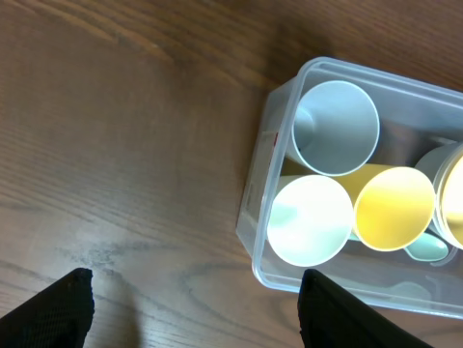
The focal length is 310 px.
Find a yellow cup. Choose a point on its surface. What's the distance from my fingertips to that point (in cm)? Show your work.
Where the fingertips would meet: pixel (190, 285), depth ≈ 9.5 cm
Yellow cup: pixel (389, 189), depth ≈ 27.8 cm
Ahead = object depth − fingertip depth = 27.8 − 9.5 = 18.3 cm
Right of the fingertips ≈ 17.6 cm
Down from the fingertips ≈ -2.0 cm
Distance = √(ahead² + right² + down²) = √(18.3² + 17.6² + (-2.0)²) = 25.5 cm
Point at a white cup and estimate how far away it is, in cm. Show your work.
Position in the image: (312, 211)
Edge pixels: (299, 265), (323, 176)
Apparent size = √((323 − 299)² + (265 − 176)²) = 92 px
Physical size ≈ 7.6 cm
Depth = focal length × physical size / apparent size = 310 × 7.6 / 92 = 25.6 cm
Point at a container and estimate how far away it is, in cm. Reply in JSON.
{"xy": [432, 116], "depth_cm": 30.3}
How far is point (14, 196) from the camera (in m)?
0.310
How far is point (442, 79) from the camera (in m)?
0.361
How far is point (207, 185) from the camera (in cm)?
33.6
